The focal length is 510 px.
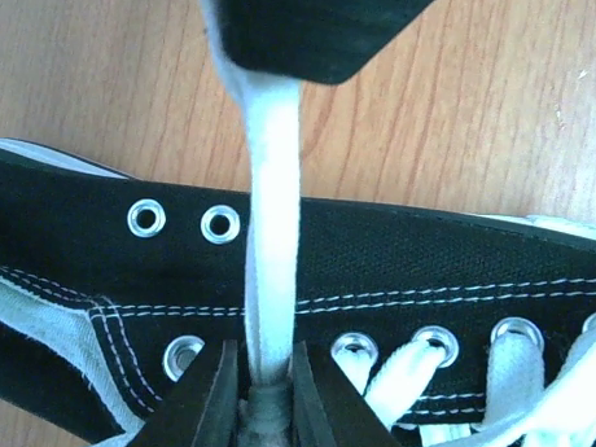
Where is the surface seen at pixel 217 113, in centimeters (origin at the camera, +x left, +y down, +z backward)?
(2.5, -3.3, -15.0)

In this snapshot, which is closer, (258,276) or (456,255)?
(258,276)

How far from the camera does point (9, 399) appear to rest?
12.3 cm

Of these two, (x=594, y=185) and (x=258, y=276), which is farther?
(x=594, y=185)

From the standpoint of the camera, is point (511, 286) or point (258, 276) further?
point (511, 286)

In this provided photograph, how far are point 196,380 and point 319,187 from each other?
8.1cm

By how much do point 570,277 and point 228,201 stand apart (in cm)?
7.4

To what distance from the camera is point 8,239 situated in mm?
116

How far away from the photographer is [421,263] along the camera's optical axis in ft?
0.37

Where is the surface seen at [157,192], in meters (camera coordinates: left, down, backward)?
(0.033, -0.007, -0.117)

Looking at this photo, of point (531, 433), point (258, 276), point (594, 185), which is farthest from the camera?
point (594, 185)

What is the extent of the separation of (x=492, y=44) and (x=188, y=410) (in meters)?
0.13

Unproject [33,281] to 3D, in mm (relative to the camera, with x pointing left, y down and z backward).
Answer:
(62, 14, -115)

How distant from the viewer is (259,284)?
0.08 meters

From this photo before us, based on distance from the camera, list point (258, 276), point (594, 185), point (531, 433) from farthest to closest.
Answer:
point (594, 185), point (531, 433), point (258, 276)

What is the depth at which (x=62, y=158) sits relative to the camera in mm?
134

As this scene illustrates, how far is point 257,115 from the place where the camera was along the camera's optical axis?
0.06m

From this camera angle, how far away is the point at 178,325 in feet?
0.35

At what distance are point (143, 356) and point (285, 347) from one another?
0.113 feet

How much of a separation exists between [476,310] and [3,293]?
4.14 inches

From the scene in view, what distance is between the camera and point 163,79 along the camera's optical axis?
152 millimetres

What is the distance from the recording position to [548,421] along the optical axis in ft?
0.33

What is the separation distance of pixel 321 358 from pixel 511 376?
0.132 ft
